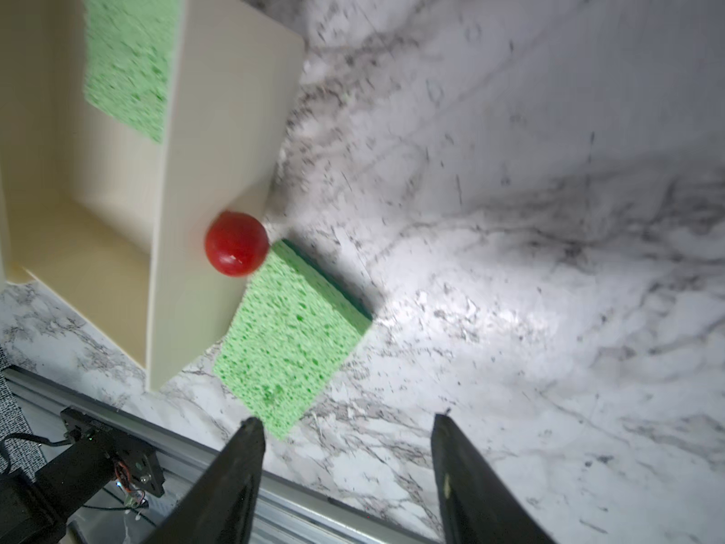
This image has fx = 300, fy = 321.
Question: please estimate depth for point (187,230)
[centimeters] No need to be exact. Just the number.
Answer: 13

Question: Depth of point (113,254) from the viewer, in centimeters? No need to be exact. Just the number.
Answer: 22

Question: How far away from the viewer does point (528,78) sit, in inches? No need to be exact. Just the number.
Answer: 5

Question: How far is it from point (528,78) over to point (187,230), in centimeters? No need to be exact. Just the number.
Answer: 15

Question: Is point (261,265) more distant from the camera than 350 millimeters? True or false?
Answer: False

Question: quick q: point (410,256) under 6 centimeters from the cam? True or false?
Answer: False

